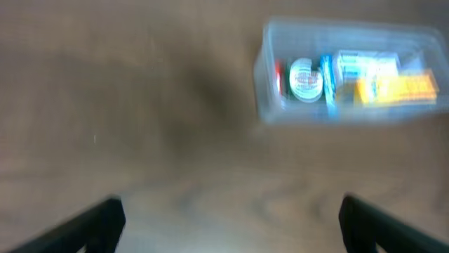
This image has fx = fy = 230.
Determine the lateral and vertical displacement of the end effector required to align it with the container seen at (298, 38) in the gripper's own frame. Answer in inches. Right: 4.5 in / up: 1.6 in
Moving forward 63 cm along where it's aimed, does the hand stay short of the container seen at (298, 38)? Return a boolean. False
